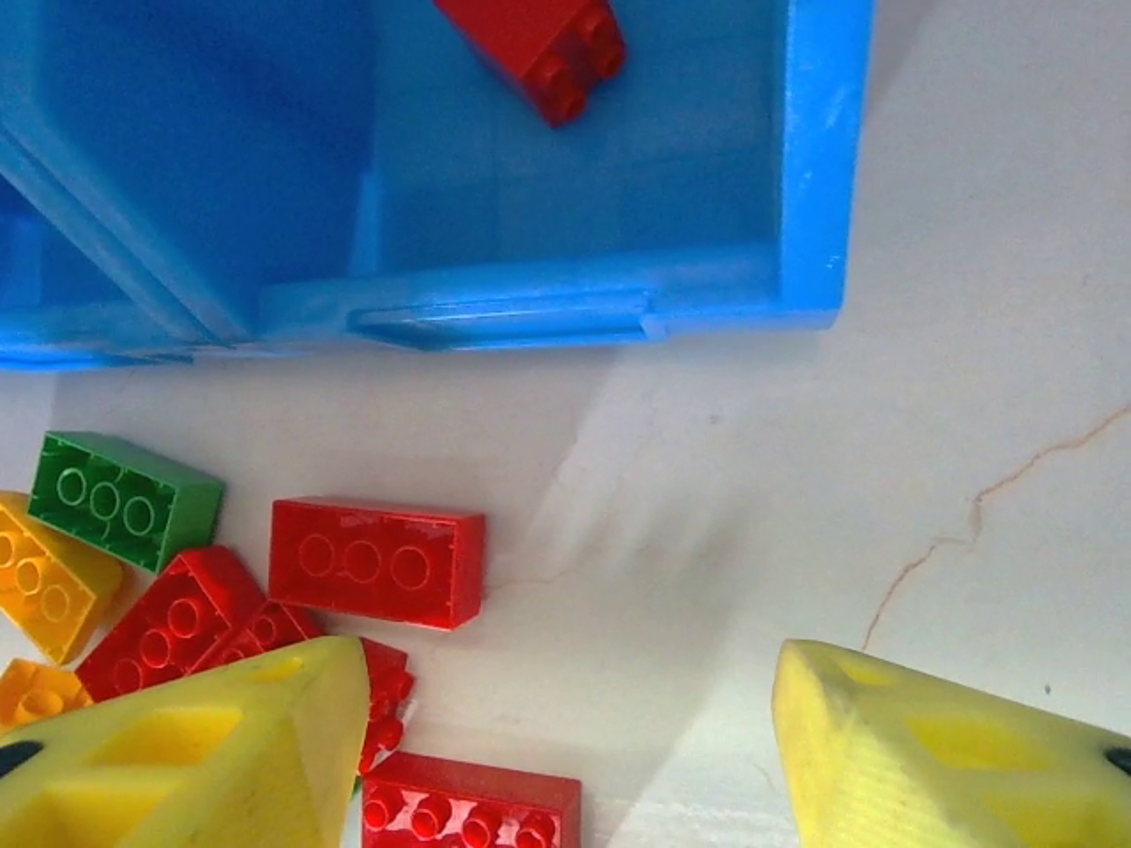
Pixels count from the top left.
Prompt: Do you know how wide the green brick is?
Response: 3.6 centimetres

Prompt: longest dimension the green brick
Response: 6.7 centimetres

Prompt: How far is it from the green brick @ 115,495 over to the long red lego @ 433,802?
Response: 15.3 centimetres

